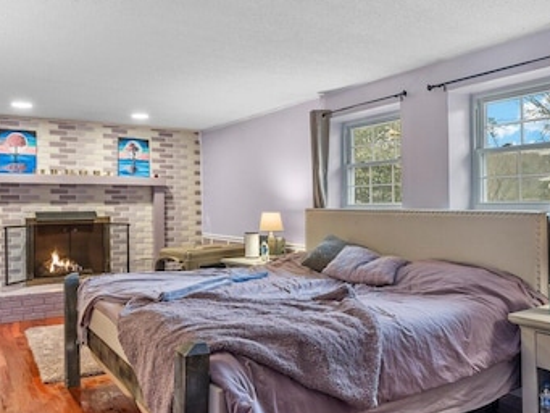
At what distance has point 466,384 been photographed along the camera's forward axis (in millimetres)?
2392

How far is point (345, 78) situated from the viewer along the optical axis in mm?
4127

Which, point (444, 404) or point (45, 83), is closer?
point (444, 404)

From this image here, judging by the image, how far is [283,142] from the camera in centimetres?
531

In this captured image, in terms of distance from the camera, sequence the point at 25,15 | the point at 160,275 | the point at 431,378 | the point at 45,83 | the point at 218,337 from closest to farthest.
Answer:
the point at 218,337 < the point at 431,378 < the point at 25,15 < the point at 160,275 < the point at 45,83

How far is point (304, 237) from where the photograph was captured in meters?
5.03

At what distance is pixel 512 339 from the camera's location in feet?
8.49

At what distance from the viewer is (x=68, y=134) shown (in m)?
5.88

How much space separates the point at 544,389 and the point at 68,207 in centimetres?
529

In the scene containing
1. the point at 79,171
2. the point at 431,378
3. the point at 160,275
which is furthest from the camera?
the point at 79,171

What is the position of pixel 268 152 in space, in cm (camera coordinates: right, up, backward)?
(-9, 62, -553)

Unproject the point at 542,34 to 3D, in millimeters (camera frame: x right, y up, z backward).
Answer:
(1627, 1055, -3088)

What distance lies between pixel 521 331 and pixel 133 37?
9.07 feet

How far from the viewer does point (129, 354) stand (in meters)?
2.15

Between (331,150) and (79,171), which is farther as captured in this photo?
(79,171)

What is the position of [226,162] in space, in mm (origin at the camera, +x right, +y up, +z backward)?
(-655, 586, -6309)

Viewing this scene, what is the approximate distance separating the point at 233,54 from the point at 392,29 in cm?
108

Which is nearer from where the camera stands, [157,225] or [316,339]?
[316,339]

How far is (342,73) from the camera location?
3972 mm

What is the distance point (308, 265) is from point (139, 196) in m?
3.34

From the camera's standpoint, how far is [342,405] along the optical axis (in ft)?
6.09

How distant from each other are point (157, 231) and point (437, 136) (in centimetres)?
400

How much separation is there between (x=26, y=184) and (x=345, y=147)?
3.80 metres
